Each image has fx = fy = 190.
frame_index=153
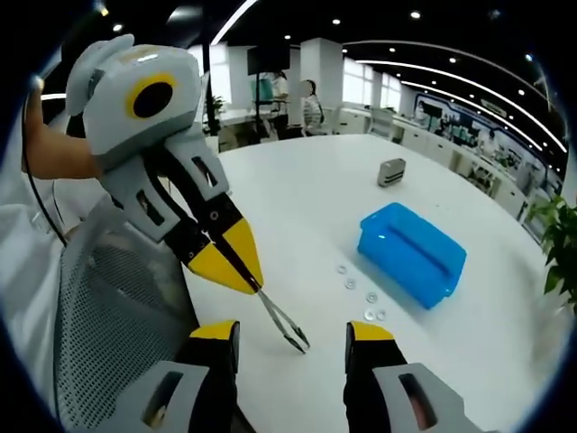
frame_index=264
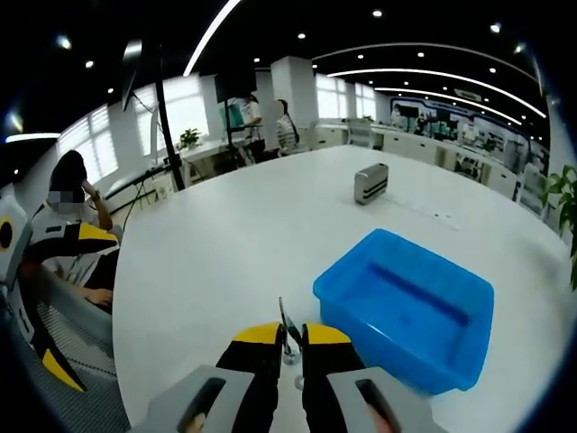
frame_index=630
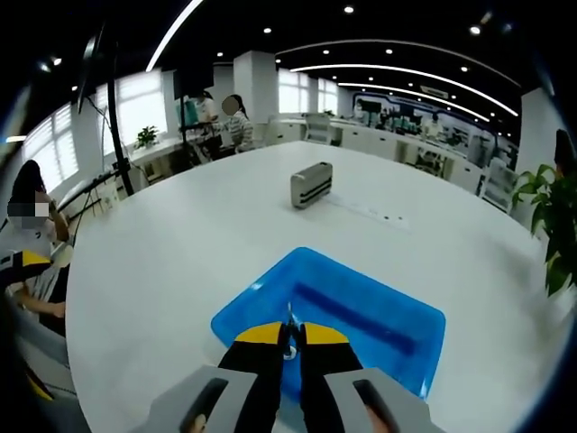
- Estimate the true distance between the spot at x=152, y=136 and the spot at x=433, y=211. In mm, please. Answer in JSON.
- {"answer_mm": 3311}
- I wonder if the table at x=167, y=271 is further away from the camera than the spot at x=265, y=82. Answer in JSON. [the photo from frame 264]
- {"answer": false}
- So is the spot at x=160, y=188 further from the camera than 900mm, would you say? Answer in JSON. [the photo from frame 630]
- {"answer": false}
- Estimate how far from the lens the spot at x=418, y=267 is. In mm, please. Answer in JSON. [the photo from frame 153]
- {"answer_mm": 255}
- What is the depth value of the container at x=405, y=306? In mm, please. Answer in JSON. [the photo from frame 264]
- {"answer_mm": 169}
